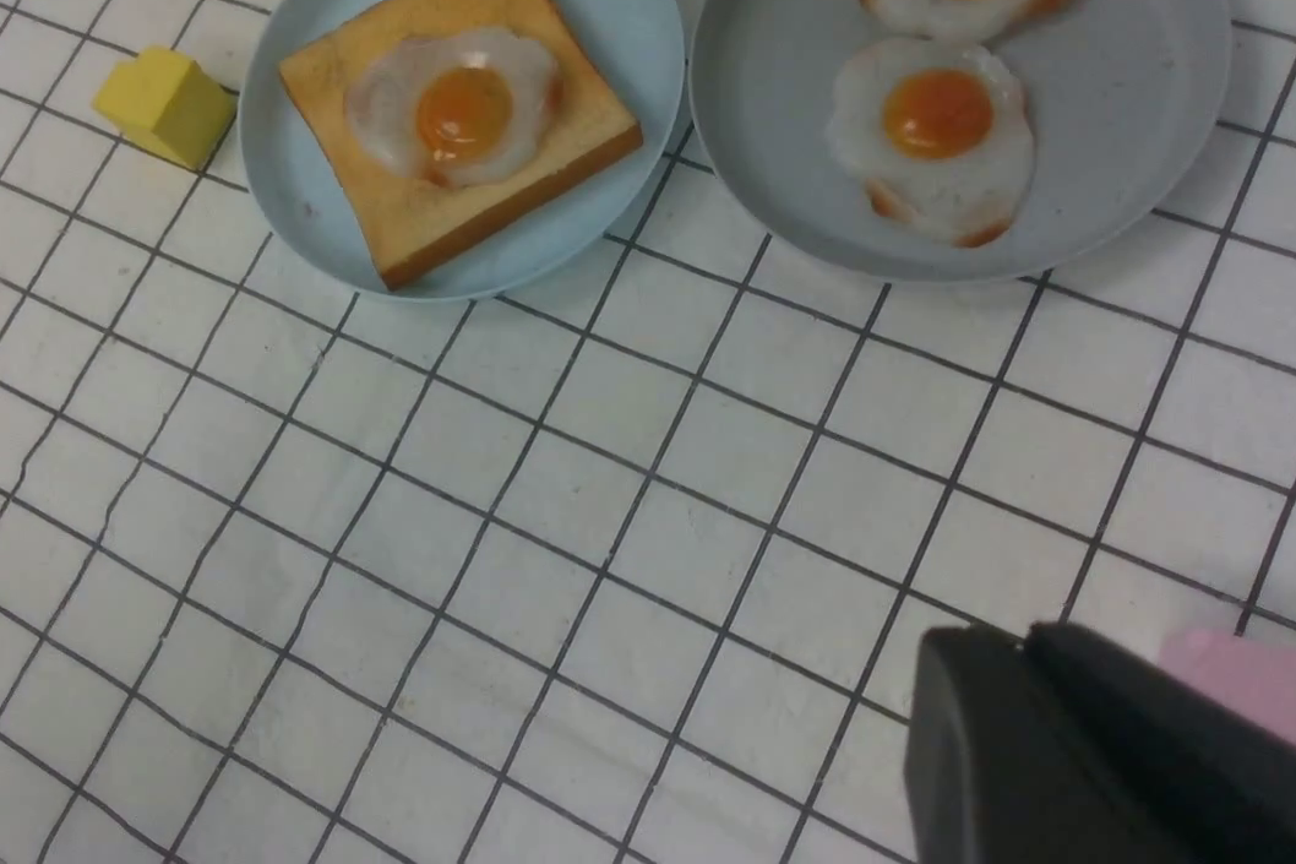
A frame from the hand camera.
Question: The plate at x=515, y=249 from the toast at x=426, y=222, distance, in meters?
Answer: 0.04 meters

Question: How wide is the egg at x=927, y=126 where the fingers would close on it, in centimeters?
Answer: 7 centimeters

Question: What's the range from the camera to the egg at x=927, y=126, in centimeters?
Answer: 41 centimeters

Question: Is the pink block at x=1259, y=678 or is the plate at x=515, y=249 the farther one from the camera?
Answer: the plate

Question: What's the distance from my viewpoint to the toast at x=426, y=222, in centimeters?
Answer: 44 centimeters

